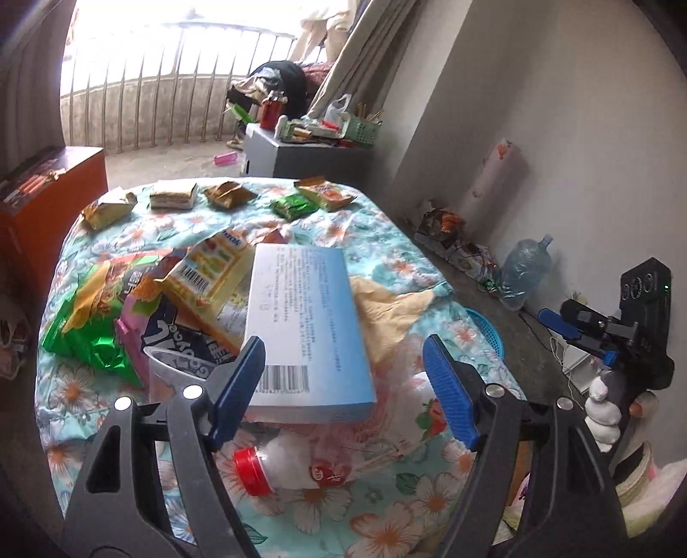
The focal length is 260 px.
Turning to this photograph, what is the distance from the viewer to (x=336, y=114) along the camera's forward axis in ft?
3.931

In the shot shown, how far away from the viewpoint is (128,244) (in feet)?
0.855

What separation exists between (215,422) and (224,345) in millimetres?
136

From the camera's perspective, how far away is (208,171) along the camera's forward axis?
1.478 meters

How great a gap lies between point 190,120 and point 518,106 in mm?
2466

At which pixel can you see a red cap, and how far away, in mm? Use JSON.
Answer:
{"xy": [252, 472], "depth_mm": 138}

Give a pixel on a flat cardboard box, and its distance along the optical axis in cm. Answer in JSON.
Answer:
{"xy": [307, 326], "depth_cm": 15.8}

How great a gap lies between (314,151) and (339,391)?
114.4cm

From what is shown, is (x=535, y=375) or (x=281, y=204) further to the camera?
(x=535, y=375)

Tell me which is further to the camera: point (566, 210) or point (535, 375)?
point (566, 210)

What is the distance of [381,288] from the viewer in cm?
22.3

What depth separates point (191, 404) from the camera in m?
0.063

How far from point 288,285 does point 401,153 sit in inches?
53.76

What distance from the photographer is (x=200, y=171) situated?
1454 millimetres

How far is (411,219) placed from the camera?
1708 mm

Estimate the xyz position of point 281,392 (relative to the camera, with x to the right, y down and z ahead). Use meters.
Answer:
(-0.033, 0.061, 0.124)

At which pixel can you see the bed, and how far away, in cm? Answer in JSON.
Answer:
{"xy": [387, 241], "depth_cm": 46.0}

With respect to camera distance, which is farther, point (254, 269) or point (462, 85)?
point (462, 85)

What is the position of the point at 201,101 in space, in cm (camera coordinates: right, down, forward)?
(-117.9, -140.6, 157.9)

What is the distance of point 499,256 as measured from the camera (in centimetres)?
158.9
